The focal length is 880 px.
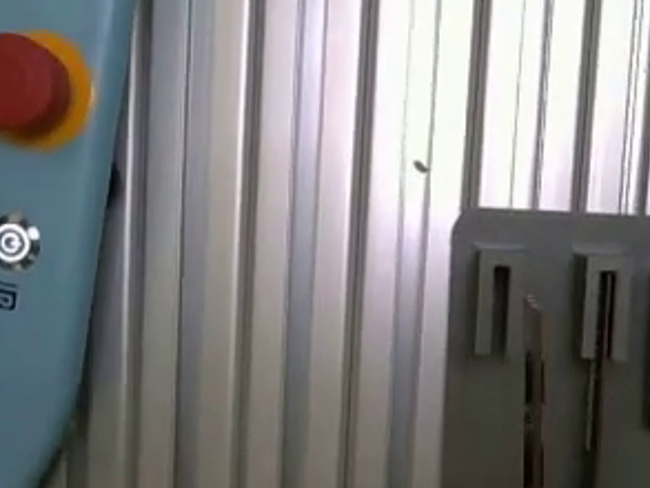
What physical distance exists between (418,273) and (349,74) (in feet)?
0.248

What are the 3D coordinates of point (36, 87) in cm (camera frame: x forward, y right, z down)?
(28.3, -8.5, -4.6)

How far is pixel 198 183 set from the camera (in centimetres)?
33.0

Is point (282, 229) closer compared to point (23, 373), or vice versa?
point (23, 373)

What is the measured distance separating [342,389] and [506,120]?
0.378 feet

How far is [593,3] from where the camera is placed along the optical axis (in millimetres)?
312

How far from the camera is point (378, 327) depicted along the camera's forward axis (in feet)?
1.059

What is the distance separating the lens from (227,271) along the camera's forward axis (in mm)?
329

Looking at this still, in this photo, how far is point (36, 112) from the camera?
11.16 inches

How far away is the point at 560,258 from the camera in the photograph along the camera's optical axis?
1.004 ft

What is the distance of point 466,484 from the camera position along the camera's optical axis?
314 millimetres

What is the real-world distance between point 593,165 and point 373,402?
119 millimetres

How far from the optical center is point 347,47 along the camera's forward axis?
323mm

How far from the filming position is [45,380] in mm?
305

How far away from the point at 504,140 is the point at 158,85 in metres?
0.125

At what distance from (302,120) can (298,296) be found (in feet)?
0.207

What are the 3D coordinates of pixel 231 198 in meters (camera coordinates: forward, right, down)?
(0.329, -0.032, -0.016)

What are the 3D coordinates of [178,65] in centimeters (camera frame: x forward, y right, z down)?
(33.1, -5.1, -6.3)

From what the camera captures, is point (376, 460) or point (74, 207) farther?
point (376, 460)

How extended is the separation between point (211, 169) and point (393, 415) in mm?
111

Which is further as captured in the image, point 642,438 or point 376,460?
point 376,460
